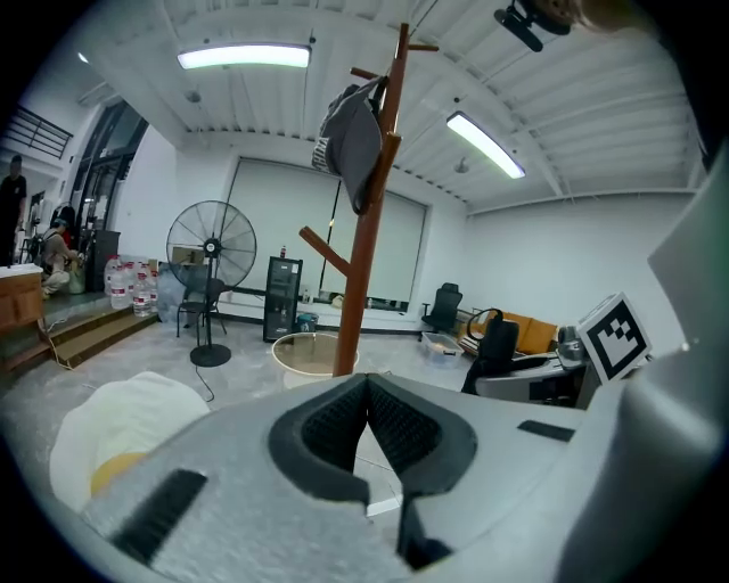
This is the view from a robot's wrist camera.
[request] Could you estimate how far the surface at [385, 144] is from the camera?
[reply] around 0.5 ft
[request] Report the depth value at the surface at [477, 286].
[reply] around 9.9 ft
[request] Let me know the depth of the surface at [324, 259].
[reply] around 9.0 ft
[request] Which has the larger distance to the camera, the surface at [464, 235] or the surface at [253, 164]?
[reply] the surface at [464, 235]
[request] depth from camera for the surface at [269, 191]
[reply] around 7.7 ft
